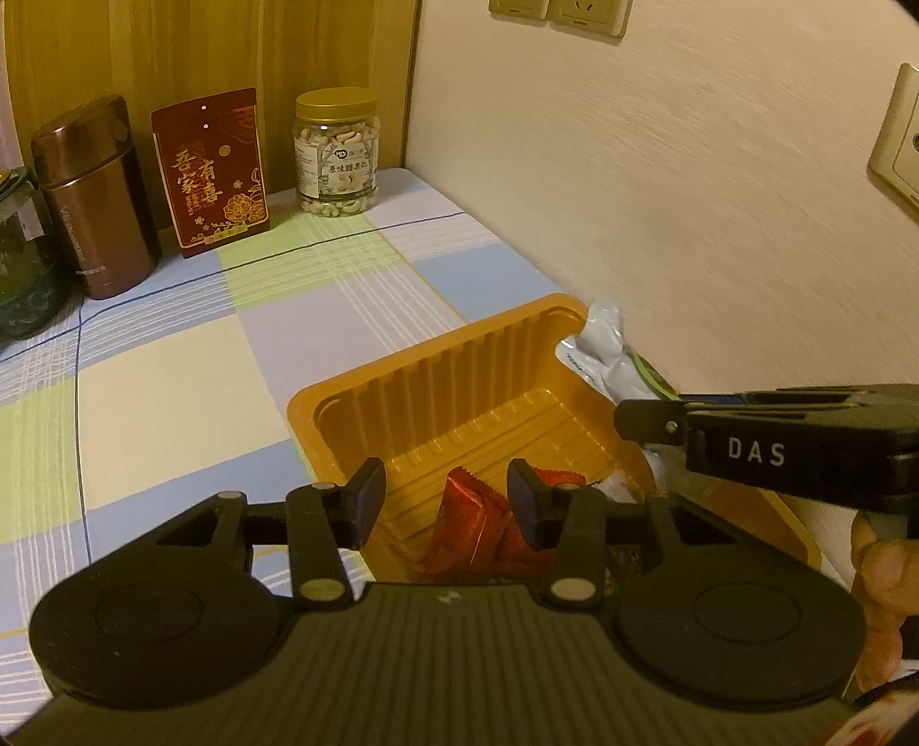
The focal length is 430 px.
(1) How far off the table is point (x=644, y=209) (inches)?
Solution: Approximately 5 inches.
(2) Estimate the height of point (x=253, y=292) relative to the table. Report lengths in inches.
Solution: Approximately 0 inches.
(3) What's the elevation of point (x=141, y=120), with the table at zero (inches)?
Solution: Approximately 6 inches.
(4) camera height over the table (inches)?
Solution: Approximately 10 inches.
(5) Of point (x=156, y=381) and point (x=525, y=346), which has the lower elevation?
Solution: Point (x=156, y=381).
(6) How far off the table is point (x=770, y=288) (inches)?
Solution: Approximately 5 inches.
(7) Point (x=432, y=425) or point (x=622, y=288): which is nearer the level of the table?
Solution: Point (x=432, y=425).
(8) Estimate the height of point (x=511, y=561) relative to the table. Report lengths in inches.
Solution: Approximately 1 inch.
